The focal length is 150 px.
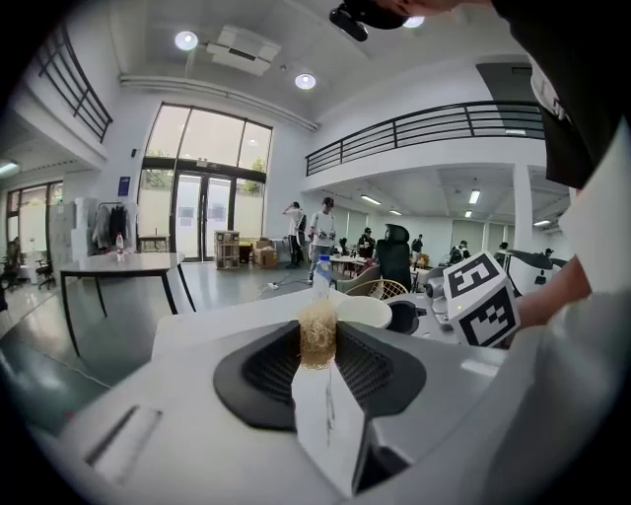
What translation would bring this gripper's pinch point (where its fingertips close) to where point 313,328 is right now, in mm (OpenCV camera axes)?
(-9, 3, -12)

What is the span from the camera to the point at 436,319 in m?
0.13

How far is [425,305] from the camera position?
0.524 ft

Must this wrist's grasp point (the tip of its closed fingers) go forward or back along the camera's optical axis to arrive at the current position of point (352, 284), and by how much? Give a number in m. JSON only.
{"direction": "forward", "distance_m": 1.055}

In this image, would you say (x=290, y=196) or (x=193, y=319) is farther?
(x=290, y=196)

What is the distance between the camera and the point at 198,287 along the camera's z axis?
6.864ft

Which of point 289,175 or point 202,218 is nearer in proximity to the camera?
point 202,218

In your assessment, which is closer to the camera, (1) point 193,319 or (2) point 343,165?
(1) point 193,319

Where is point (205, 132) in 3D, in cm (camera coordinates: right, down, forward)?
(-279.3, -302.8, 271.1)

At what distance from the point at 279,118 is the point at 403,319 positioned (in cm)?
552.9

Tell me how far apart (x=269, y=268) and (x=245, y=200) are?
204.8cm

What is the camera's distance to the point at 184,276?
2351 mm

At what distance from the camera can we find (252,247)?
3.88m

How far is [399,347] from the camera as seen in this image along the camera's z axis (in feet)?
0.20

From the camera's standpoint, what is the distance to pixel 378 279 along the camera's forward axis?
44.76 inches

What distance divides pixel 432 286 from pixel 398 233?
1225 mm

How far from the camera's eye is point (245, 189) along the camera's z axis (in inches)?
150.04

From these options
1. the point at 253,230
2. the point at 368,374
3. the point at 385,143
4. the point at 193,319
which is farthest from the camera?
the point at 253,230

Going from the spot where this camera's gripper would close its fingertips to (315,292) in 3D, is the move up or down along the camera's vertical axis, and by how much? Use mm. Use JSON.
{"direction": "down", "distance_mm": 102}

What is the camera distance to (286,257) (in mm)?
4239

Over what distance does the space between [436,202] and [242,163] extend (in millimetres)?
5922

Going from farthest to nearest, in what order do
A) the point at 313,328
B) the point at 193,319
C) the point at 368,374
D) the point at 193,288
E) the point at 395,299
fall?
1. the point at 193,288
2. the point at 193,319
3. the point at 395,299
4. the point at 313,328
5. the point at 368,374

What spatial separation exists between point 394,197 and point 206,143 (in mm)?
5683

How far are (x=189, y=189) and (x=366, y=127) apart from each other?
464.3 centimetres

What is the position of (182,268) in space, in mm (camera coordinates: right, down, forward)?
(-2968, 427, 2713)

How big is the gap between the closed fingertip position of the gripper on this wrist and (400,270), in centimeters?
127.7

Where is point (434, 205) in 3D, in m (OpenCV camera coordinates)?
(3.992, -1.476, 4.047)
